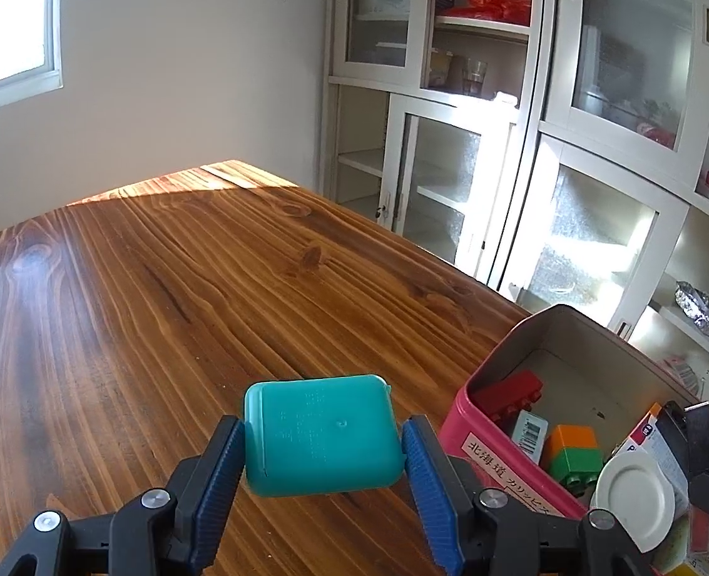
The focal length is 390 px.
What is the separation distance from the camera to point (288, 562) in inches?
6.50

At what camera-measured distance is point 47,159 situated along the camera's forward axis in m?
0.825

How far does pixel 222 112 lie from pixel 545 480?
4.447ft

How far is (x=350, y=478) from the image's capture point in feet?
0.341

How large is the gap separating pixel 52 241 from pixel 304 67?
1.187 metres

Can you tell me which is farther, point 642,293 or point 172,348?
point 642,293

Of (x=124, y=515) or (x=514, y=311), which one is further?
(x=514, y=311)

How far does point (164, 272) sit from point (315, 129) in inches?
49.77

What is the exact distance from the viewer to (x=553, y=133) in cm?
83.9

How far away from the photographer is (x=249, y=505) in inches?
7.50

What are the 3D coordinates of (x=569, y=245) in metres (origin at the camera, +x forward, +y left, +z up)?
(0.948, -0.601, 0.130)

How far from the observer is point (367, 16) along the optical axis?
116.6 cm

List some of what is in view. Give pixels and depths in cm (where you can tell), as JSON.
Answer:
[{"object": "red brick", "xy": [508, 395], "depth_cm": 24.0}, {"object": "white round lid", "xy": [633, 495]}, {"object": "wooden table", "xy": [107, 314], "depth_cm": 31.6}, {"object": "pink tin box", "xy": [489, 458], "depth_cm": 19.2}, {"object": "flat teal plastic case", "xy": [323, 436], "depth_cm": 11.0}]

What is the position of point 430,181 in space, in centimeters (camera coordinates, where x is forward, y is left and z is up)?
(126.9, -26.4, 36.9)

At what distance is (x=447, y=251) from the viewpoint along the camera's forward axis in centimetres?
130.0

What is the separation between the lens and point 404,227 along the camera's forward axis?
4.633 feet

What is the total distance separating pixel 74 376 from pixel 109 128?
40.50 inches

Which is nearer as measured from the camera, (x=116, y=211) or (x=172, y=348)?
(x=172, y=348)
